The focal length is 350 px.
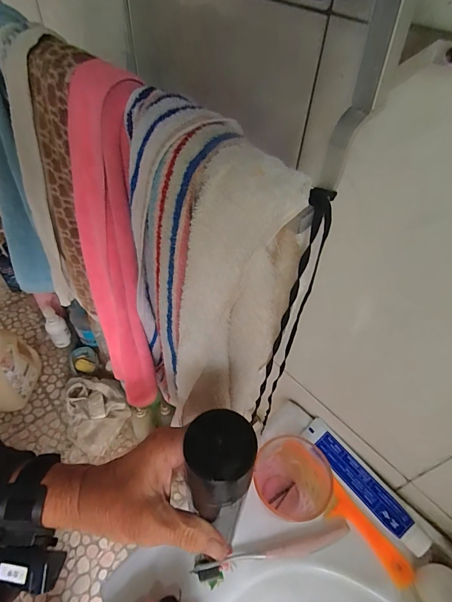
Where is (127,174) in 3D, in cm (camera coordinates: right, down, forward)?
(-7.6, -9.9, 27.2)

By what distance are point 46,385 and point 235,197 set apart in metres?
1.417

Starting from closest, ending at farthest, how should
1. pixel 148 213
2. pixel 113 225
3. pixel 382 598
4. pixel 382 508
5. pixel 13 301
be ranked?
pixel 148 213 < pixel 113 225 < pixel 382 598 < pixel 382 508 < pixel 13 301

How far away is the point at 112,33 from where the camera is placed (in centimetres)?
55.5

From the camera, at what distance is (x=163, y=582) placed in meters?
0.387

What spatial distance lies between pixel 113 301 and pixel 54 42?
249 mm

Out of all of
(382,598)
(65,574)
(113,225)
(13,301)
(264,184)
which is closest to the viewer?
(264,184)

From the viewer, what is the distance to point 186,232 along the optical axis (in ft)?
0.804

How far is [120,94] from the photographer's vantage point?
0.853 ft

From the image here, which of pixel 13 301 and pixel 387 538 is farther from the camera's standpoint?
pixel 13 301

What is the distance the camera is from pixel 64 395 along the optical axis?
1281 mm

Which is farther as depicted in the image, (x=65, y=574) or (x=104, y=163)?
(x=65, y=574)

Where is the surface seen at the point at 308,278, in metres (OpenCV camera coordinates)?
(0.060, -0.016, 0.254)

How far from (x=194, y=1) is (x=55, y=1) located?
0.294m

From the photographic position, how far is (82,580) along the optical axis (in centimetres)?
97.7

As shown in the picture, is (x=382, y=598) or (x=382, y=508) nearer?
(x=382, y=598)

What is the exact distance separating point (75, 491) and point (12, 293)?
1641mm

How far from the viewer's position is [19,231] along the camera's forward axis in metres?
0.536

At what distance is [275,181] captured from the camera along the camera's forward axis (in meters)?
0.197

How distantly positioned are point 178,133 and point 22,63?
0.232m

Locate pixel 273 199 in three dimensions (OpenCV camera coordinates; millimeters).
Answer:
(27, -57, 195)

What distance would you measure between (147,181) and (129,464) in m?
0.236

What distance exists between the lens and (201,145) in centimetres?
21.7
